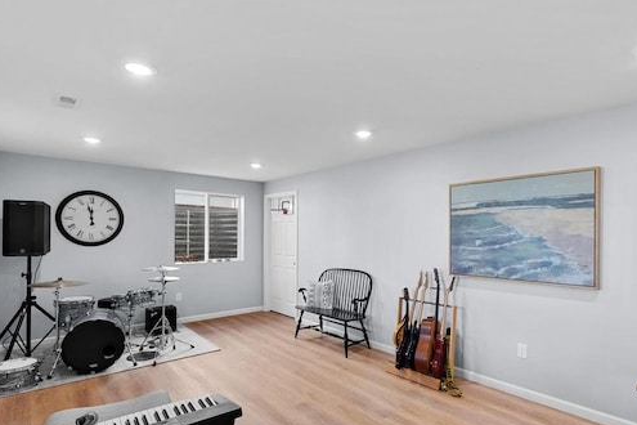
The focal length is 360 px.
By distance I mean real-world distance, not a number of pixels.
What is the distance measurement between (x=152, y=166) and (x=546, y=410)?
5.38 metres

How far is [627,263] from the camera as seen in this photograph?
2.45 metres

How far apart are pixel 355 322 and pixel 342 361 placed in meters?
0.74

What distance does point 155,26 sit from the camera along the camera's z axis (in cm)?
175

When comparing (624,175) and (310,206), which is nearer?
(624,175)

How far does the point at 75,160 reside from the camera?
4.98m

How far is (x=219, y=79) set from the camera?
231 centimetres

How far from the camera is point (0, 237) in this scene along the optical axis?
176 inches

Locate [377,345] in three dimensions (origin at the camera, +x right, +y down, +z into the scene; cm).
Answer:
(72, 162, 429)

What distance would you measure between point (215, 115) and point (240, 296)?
160 inches

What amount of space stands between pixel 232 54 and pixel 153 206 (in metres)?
4.17

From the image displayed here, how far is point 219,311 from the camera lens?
611 cm

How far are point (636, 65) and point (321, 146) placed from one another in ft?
8.55

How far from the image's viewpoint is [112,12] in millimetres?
1654

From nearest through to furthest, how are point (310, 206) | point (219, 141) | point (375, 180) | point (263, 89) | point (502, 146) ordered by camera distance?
1. point (263, 89)
2. point (502, 146)
3. point (219, 141)
4. point (375, 180)
5. point (310, 206)

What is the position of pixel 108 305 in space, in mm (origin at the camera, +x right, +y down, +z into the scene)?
(-2387, 1079, 4292)

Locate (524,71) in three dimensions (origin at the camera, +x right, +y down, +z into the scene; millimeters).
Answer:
(1193, -811, 2076)

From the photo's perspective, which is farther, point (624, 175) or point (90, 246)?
point (90, 246)

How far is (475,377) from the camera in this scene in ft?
10.8

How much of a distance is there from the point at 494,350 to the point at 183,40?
3344mm

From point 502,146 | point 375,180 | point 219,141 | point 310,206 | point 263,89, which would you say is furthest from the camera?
point 310,206

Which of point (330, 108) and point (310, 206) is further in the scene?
point (310, 206)

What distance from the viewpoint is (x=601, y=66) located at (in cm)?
198
